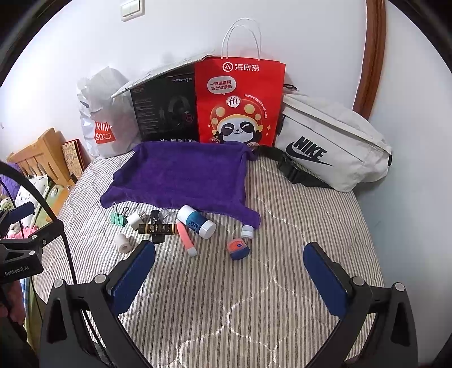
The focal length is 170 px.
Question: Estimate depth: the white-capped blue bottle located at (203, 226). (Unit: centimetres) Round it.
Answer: 31 centimetres.

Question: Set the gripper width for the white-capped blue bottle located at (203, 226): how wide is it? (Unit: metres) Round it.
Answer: 0.04 metres.

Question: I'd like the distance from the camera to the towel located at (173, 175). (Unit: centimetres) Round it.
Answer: 45 centimetres.

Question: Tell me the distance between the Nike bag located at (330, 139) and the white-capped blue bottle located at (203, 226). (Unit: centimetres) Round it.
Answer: 36 centimetres.

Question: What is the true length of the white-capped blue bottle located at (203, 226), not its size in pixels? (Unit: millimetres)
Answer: 81 millimetres.

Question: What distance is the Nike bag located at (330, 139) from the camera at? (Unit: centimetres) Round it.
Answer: 37 centimetres.

